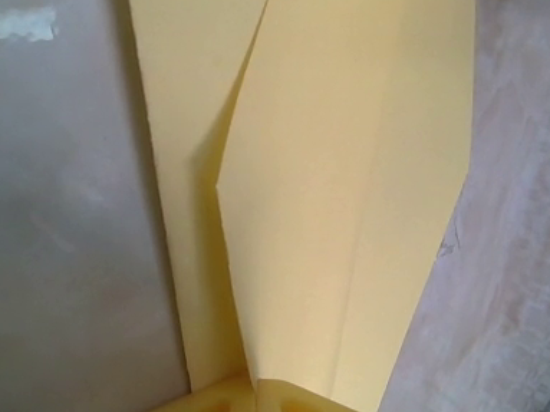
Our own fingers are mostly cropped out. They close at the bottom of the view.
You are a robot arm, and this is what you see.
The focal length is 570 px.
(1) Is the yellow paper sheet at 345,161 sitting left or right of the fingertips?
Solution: right
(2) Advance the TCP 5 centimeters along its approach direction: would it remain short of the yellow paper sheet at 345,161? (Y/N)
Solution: N
